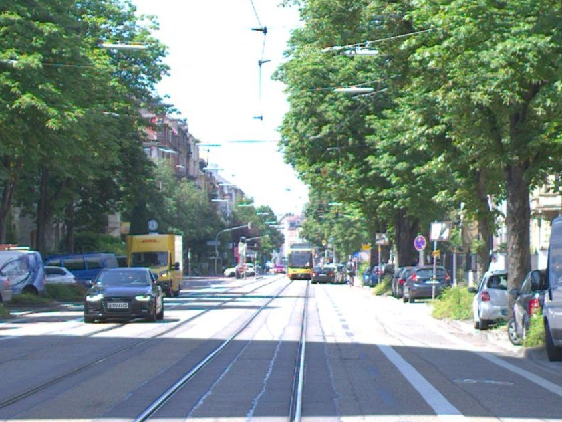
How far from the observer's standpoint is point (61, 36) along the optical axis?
239ft

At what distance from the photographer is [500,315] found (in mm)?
54876

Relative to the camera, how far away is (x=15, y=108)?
71236 millimetres

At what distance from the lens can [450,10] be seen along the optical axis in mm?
49057

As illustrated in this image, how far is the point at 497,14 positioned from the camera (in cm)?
4105

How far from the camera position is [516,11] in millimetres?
41562

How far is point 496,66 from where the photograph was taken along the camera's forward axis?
42540 millimetres
